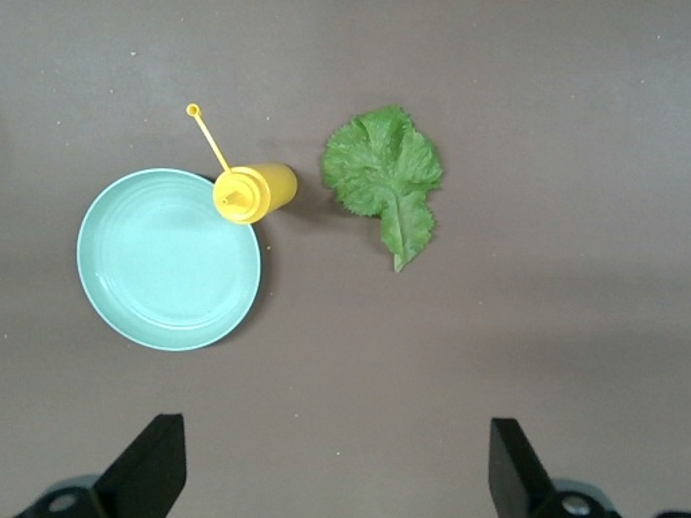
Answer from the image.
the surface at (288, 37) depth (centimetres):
53
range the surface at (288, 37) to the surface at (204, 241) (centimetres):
23
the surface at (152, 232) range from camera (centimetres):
58
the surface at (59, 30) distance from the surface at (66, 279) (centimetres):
27
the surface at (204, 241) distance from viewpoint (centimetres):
58
